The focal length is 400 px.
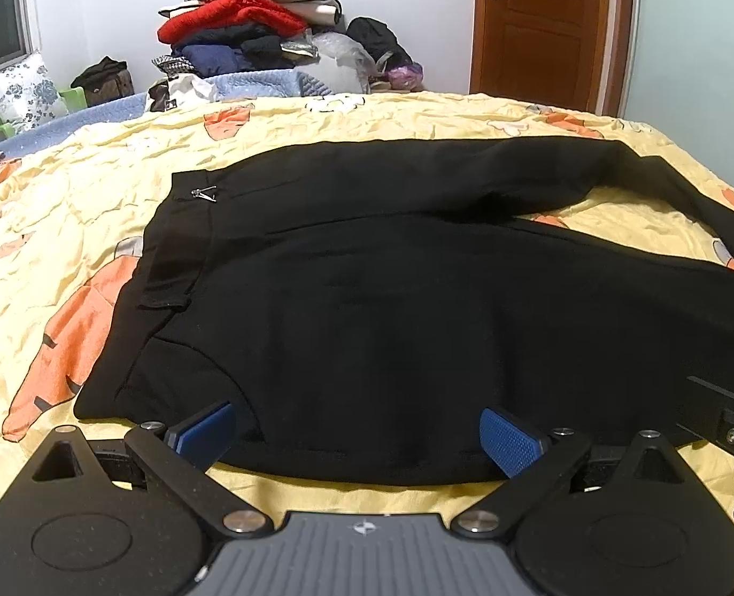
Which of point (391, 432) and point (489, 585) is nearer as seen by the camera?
point (489, 585)

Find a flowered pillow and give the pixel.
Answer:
(23,93)

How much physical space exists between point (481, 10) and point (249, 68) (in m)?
1.427

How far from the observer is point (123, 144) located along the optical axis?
21.81 inches

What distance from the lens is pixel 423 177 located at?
1.200 feet

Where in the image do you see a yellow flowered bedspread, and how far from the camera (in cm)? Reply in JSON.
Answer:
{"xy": [47, 232], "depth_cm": 35.1}

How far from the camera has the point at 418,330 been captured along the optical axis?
232mm

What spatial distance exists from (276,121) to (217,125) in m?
0.101

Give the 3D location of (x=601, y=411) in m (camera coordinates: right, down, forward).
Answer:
(0.129, 0.061, 0.184)

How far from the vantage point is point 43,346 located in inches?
8.75

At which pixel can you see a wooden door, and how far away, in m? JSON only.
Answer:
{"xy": [539, 29], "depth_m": 1.863}

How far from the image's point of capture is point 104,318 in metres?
0.250

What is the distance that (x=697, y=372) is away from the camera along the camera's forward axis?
0.195 m

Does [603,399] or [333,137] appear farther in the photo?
[333,137]

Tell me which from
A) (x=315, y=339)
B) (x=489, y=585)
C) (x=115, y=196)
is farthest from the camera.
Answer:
(x=115, y=196)

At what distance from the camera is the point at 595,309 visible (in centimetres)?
24.1

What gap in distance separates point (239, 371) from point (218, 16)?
1825mm

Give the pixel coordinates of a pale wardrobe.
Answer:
(710, 61)

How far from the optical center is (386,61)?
186.5 centimetres

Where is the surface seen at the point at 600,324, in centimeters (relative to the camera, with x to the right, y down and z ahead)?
(15.5, 1.6, 23.1)

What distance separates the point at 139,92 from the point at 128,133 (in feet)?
7.182
